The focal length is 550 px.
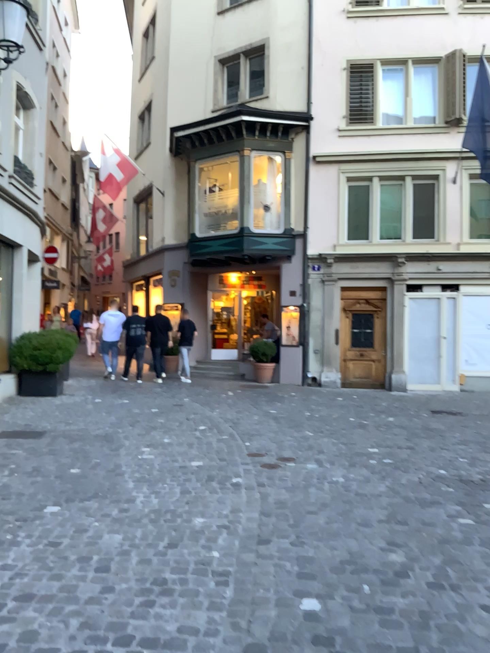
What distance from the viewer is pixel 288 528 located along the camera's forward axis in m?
3.60

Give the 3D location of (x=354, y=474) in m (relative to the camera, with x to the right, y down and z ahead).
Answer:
(1.00, 1.39, 4.95)

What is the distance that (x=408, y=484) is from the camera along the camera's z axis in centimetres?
461

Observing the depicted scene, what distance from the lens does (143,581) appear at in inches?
109

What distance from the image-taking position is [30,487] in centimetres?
434

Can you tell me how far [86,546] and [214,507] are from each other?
1.06 m

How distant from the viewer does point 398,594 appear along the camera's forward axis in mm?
2674

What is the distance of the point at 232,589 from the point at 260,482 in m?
2.00

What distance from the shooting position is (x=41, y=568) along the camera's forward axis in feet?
9.51

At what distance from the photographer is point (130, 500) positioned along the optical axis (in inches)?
161

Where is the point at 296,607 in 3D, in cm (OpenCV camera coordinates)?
(24, 133, 255)

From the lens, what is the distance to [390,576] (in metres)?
2.87

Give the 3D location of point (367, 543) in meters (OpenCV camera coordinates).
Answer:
(0.75, 1.35, 3.33)

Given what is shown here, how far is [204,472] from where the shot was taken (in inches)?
196
